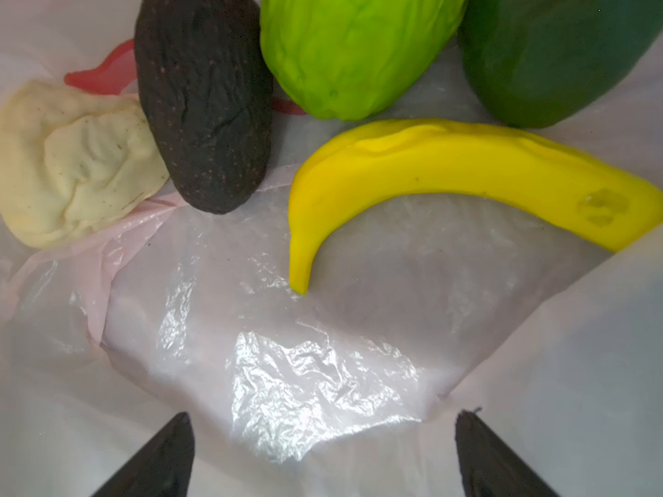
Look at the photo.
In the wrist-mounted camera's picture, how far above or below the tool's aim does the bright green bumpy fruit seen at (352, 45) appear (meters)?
0.097 meters up
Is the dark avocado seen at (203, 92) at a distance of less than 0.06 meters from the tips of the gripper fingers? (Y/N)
N
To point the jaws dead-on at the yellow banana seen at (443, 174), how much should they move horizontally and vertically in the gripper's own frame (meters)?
0.047 meters to the right, then 0.058 meters up
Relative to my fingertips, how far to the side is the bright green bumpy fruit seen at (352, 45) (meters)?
0.010 meters to the right
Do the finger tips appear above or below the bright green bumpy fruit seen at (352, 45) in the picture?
Below
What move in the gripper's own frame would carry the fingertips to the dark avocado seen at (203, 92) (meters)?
0.042 meters to the left, then 0.085 meters up, then 0.064 meters forward
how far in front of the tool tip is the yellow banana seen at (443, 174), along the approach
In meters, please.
About 0.057 meters
